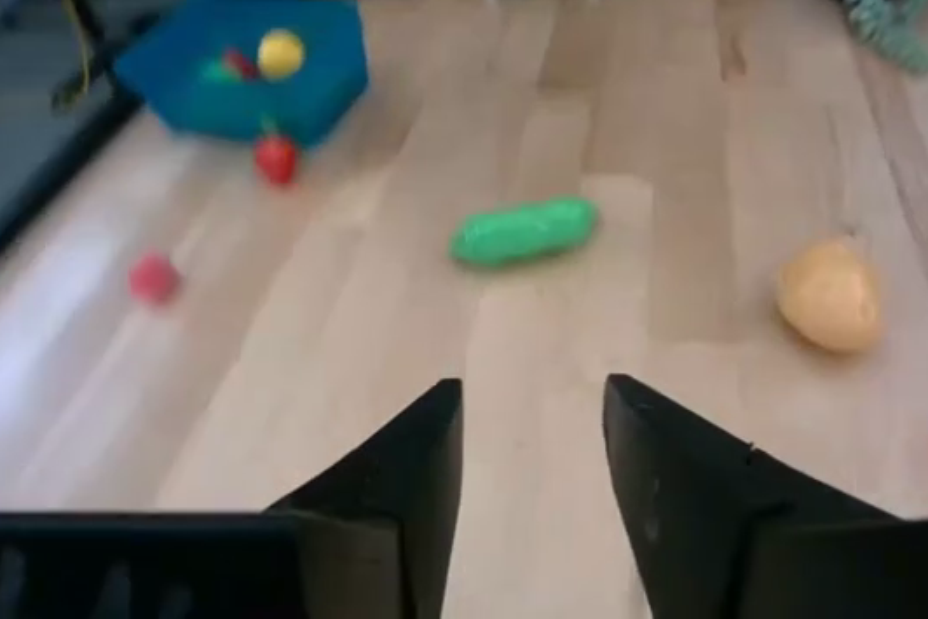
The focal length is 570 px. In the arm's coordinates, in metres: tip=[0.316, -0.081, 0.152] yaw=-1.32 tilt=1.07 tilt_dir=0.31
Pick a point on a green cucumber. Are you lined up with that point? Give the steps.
Green cucumber: pixel (522, 231)
Going straight down, the gripper lands at: (536, 609)
Offset right in the picture ≈ 0.006 m, ignoring height (the point only appears left of the landing spot because of the viewpoint)
Offset up in the picture ≈ 0.193 m
Picture right, in the arm's axes = (cos(yaw), sin(yaw)) = (cos(-1.32), sin(-1.32)) = (0.248, -0.969)
Picture up, in the arm's axes = (-sin(yaw), cos(yaw)) = (0.969, 0.248)
Move = offset right · picture right + offset up · picture up = 0.006 · (0.248, -0.969) + 0.193 · (0.969, 0.248) = (0.189, 0.042) m
New position = tip + move = (0.316, -0.081) + (0.189, 0.042) = (0.505, -0.039) m
Length of the move = √(0.189² + 0.042²) = 0.194 m
Lined up (within 0.02 m)? 0.194 ≥ 0.02, so no
